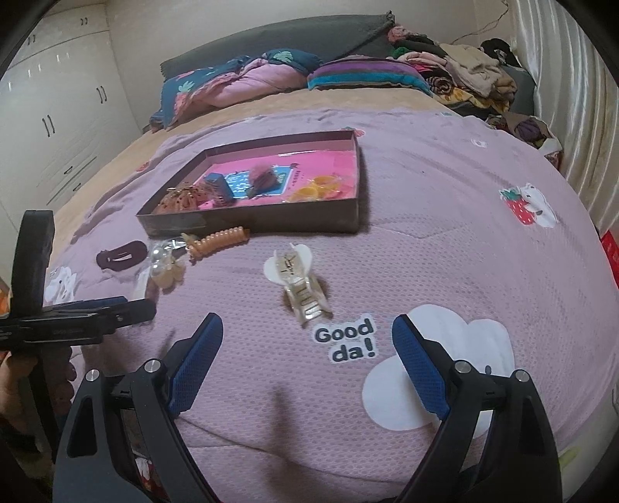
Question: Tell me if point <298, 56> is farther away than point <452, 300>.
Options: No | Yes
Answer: Yes

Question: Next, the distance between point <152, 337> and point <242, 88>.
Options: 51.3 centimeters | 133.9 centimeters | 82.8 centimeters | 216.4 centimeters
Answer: 133.9 centimeters

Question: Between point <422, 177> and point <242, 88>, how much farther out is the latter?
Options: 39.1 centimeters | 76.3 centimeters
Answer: 76.3 centimeters

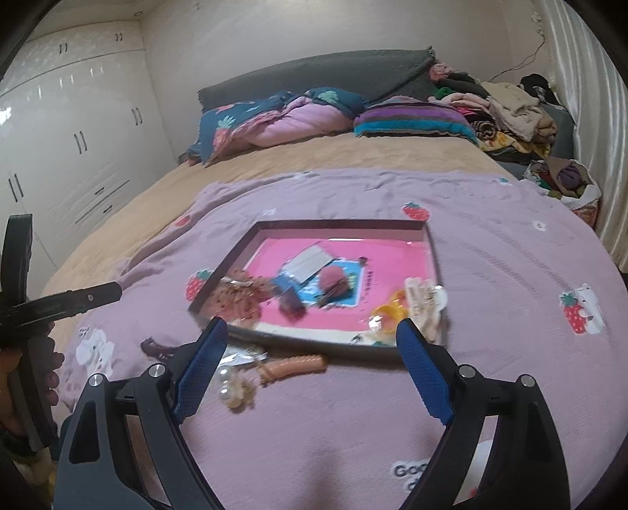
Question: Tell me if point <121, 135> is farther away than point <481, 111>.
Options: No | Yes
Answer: Yes

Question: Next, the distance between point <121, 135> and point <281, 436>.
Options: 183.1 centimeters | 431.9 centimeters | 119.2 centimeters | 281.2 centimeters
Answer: 281.2 centimeters

